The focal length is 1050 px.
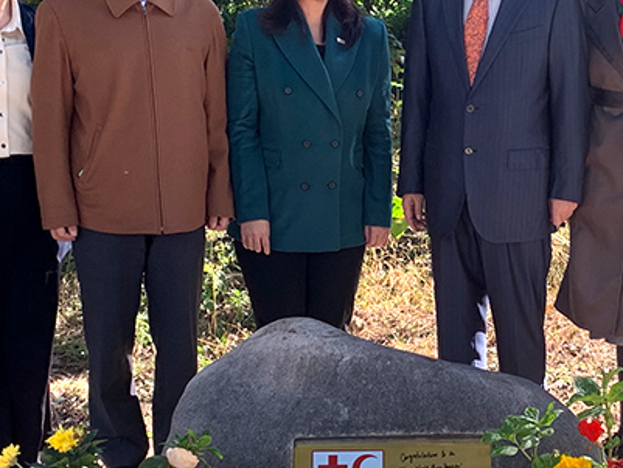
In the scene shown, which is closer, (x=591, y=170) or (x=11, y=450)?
(x=11, y=450)

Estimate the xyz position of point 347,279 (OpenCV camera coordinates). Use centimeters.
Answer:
(13, 16, 382)

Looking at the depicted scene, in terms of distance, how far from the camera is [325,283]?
379cm

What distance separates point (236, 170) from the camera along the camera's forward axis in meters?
3.68

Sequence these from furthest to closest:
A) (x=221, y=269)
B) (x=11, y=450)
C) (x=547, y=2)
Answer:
(x=221, y=269)
(x=547, y=2)
(x=11, y=450)

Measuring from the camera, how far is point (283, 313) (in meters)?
3.80

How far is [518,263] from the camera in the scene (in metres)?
3.55

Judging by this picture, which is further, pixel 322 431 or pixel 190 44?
pixel 190 44

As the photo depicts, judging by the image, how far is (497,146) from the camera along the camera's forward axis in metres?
3.49

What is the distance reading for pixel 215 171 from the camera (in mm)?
3701

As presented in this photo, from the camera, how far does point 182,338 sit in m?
3.77

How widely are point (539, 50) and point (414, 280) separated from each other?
9.51 feet

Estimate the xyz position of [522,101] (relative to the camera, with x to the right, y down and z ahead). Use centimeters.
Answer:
(71, -45, 348)

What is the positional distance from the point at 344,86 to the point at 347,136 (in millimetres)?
174

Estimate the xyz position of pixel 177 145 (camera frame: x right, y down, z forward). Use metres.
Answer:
(-0.45, -0.30, 3.59)

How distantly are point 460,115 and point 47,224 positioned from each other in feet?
4.71

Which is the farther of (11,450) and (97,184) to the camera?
(97,184)

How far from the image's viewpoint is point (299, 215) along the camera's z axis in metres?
3.63

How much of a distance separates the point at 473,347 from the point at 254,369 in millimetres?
918

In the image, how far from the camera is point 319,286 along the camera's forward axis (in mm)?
3804

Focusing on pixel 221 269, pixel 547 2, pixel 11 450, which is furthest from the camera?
pixel 221 269

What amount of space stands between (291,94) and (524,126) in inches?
31.7

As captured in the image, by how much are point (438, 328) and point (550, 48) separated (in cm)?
106
